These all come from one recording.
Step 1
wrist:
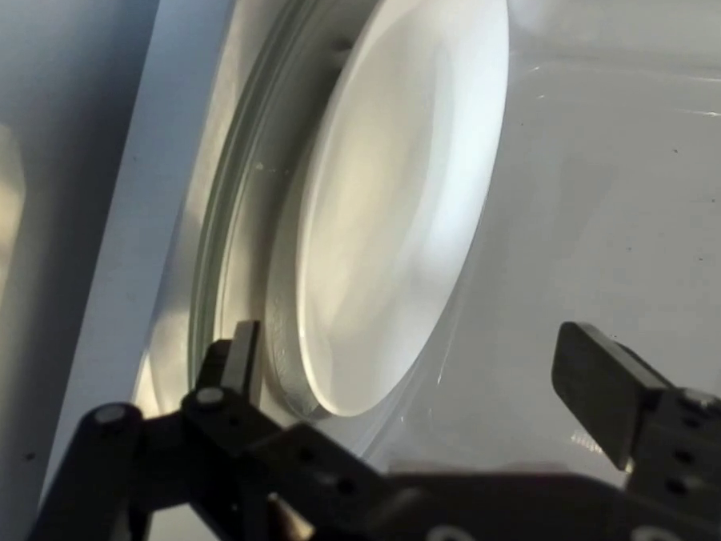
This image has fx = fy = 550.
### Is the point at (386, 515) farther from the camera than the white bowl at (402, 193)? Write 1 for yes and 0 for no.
0

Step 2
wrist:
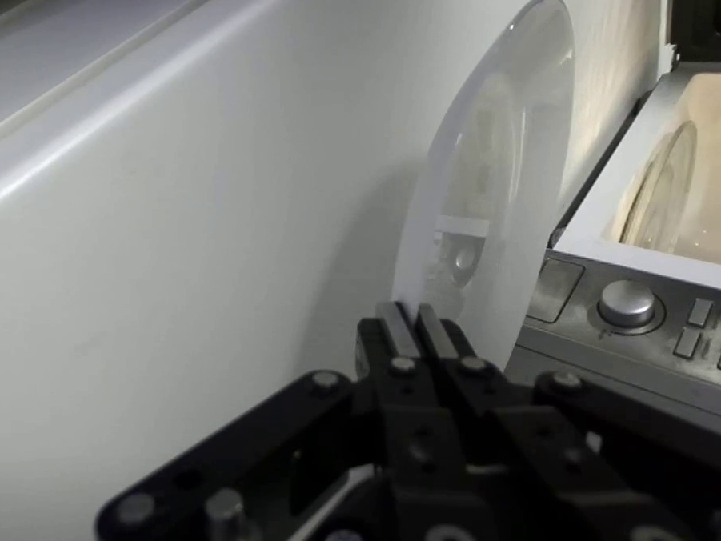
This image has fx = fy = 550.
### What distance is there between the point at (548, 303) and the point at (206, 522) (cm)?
~36.0 centimetres

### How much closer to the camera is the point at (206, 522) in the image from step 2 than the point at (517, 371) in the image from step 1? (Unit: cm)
28.9 centimetres

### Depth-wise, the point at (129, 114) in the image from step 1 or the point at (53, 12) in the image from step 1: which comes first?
the point at (53, 12) in the image from step 1

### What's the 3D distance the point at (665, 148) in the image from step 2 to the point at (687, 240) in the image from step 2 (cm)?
~27.8 centimetres

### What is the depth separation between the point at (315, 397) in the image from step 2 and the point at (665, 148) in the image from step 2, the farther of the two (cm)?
~42.4 centimetres

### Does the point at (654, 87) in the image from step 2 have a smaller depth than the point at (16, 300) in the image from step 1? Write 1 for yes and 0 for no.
0

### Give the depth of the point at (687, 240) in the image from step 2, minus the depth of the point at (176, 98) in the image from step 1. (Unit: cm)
61.8 centimetres

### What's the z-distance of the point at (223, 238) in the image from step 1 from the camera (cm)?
~15.7 centimetres

